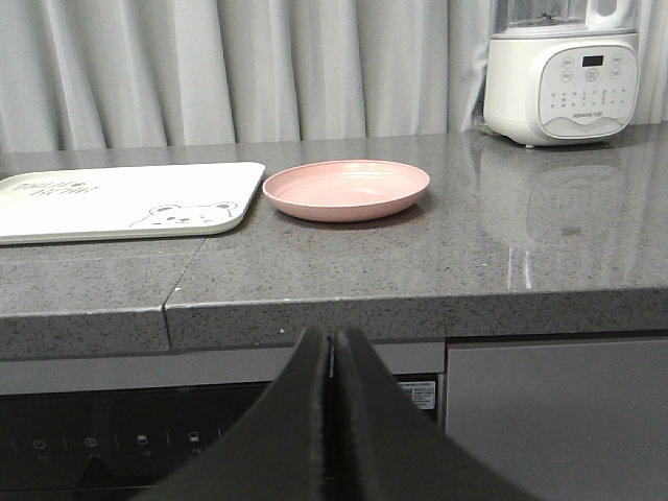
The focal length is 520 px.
Can you tell how far the surface at 179,237 is from the camera, in mm?
Answer:
It's 548 millimeters away.
Can you tell how far the surface at 213,228 is from the camera, in mm?
Answer:
It's 540 millimeters away.
Can you tell how far the surface at 255,387 is from the camera, in mm?
Answer:
It's 460 millimeters away.
Can you tell how far the surface at 571,237 is from the camera, in mm?
Answer:
It's 499 millimeters away.
Can you tell how far the surface at 548,138 is from the camera, in mm?
Answer:
It's 803 millimeters away.
